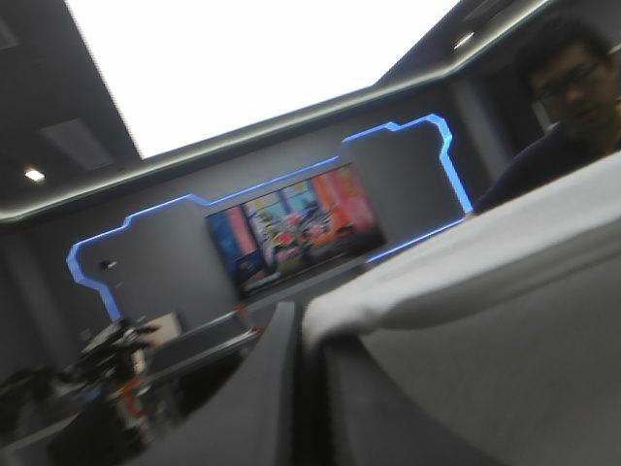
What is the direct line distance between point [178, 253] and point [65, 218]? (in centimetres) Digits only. 83.5
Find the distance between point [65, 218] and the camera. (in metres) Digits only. 3.424
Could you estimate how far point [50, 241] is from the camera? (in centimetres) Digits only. 340.0
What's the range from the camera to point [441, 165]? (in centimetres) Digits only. 358.8
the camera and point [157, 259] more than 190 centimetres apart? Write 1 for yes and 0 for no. 1
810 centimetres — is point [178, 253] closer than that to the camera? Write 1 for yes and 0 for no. 1
